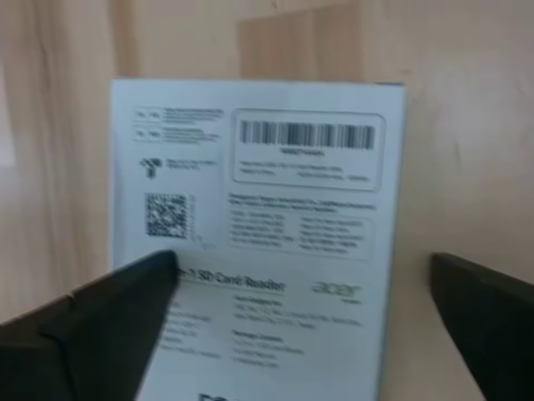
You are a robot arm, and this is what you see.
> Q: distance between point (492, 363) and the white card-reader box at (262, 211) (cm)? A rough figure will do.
roughly 7 cm
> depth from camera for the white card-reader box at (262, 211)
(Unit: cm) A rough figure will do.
About 10 cm from the camera.
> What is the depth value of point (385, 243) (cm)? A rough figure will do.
The camera is 10 cm from point (385, 243).
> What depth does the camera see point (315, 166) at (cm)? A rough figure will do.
About 10 cm.
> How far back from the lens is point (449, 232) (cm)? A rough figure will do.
9 cm from the camera.
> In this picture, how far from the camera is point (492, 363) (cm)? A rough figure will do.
The camera is 8 cm from point (492, 363).
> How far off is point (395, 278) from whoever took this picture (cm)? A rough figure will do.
It's about 10 cm away.
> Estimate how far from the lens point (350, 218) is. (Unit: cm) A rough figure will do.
10 cm, roughly.
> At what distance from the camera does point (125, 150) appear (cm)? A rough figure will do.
It's about 10 cm away.
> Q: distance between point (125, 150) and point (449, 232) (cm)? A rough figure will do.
They're about 9 cm apart.
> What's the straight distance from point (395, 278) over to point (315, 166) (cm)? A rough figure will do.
Around 4 cm.
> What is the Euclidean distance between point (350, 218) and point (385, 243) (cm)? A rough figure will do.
It comes to 1 cm.
